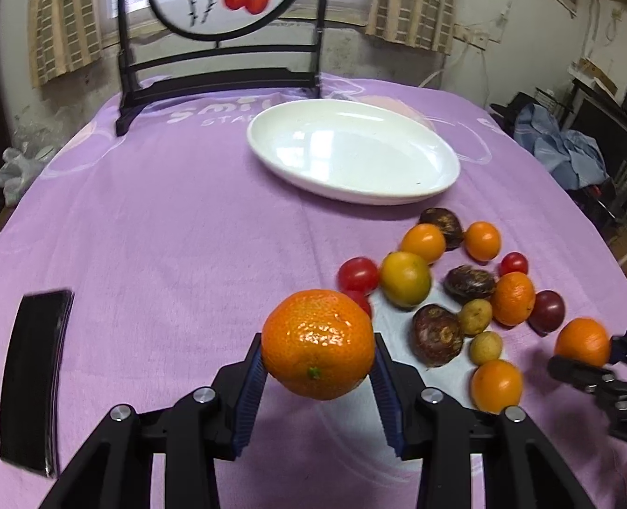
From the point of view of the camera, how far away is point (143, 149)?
1.064ft

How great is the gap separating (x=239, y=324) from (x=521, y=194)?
40.8cm

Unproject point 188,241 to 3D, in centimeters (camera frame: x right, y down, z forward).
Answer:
(-10.5, -1.2, 22.6)

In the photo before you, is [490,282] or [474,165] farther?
[474,165]

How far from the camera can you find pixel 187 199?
0.857 ft

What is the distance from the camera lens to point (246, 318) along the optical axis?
0.615ft

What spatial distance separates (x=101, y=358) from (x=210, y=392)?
147mm

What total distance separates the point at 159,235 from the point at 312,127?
251 mm

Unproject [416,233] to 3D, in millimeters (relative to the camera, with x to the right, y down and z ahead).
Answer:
(83, -18, 221)

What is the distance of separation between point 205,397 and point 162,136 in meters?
0.395

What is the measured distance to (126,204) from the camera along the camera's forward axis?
251 mm

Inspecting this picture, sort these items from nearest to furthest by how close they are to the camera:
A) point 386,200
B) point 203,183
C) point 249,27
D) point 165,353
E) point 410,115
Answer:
1. point 165,353
2. point 386,200
3. point 203,183
4. point 249,27
5. point 410,115

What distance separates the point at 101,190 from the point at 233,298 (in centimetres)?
23.0

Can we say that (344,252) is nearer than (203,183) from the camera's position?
Yes

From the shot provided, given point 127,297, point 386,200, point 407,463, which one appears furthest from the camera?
point 386,200

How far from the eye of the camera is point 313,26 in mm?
814

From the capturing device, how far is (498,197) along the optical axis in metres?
0.317

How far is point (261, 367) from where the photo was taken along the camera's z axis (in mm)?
100

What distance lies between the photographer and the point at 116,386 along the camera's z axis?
0.141 metres

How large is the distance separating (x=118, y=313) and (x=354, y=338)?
0.180 m

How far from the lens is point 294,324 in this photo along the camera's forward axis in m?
0.095

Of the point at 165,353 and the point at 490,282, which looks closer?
the point at 165,353

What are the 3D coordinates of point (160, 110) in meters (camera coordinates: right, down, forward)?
(-0.277, -0.266, 0.423)
